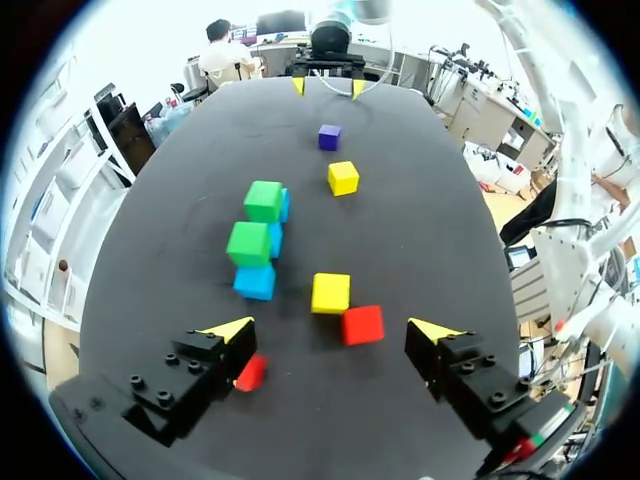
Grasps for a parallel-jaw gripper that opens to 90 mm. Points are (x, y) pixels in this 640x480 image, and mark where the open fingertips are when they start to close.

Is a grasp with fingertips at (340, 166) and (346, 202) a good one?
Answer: Yes

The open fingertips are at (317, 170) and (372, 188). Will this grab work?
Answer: Yes

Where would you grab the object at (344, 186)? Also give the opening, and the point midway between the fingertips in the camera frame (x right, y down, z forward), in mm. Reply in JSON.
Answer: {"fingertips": [[314, 189], [366, 176]], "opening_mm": 78, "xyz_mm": [15, -83, 273]}

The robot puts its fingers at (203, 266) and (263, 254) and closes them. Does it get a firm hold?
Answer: No

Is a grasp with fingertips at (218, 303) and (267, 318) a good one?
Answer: No

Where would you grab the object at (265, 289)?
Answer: [[228, 262], [281, 267]]

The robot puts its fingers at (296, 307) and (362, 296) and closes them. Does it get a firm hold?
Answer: Yes

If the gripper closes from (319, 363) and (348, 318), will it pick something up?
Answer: No

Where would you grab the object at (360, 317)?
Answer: [[309, 279], [385, 328]]

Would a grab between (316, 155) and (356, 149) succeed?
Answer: No

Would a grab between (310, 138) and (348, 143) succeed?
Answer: Yes

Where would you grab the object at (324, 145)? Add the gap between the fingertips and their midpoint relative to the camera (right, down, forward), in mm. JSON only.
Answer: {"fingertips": [[313, 139], [345, 144]], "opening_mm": 53, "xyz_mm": [-1, -170, 319]}

